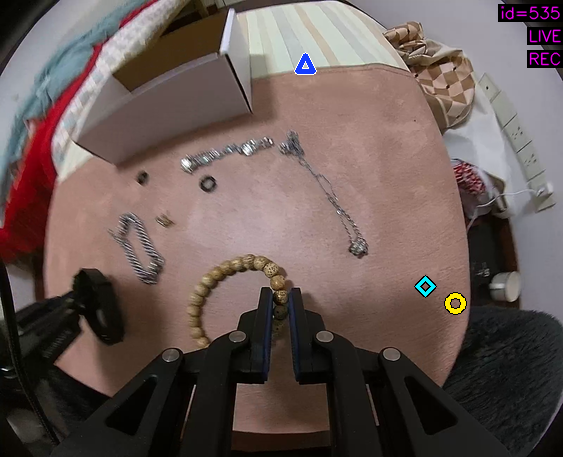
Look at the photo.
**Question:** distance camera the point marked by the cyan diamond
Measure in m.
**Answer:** About 0.124 metres.

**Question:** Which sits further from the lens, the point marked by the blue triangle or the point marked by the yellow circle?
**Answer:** I'd go with the point marked by the blue triangle.

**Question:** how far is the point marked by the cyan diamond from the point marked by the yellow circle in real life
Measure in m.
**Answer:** Straight line: 0.033 metres.

